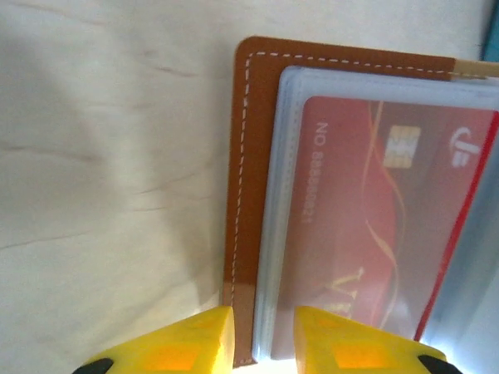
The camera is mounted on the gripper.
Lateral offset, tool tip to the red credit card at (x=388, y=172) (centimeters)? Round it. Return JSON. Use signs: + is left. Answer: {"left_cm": -4}
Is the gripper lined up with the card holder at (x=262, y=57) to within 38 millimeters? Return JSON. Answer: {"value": false}
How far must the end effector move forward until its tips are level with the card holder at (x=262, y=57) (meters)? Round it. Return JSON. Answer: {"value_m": 0.02}
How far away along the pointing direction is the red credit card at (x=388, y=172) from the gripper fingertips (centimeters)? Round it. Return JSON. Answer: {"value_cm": 2}
